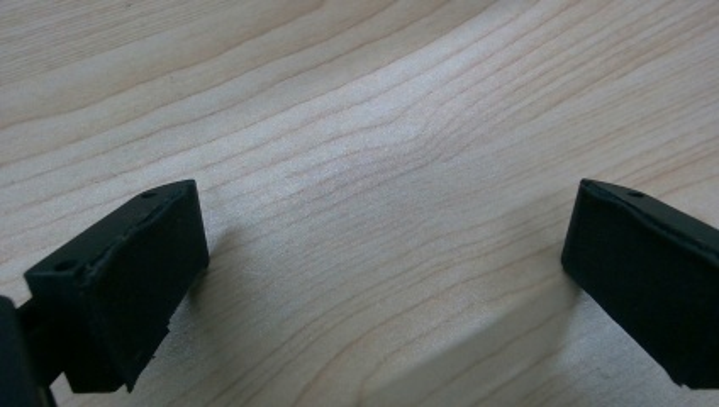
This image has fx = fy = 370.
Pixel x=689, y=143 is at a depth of eleven centimetres.
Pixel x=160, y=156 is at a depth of eleven centimetres.
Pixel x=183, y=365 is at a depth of nine centimetres.
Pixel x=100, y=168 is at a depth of eleven centimetres.
